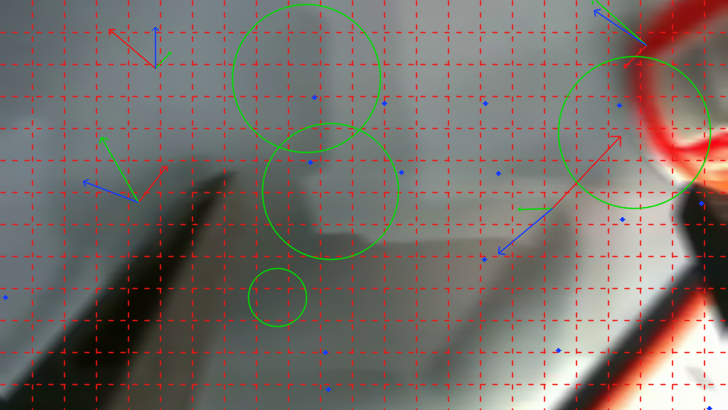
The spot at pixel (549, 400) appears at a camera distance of 15 centimetres.
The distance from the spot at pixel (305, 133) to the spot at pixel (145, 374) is 8 centimetres.
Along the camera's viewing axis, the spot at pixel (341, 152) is 15 centimetres out.
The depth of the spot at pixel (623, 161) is 16 centimetres.
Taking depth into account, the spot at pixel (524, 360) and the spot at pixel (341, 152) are 8 centimetres apart.
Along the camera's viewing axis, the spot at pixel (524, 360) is 15 centimetres out.
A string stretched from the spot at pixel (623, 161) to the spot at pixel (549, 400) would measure 7 centimetres.
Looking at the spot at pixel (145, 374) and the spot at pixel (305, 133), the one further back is the spot at pixel (305, 133).
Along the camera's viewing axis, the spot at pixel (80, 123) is 15 centimetres out.
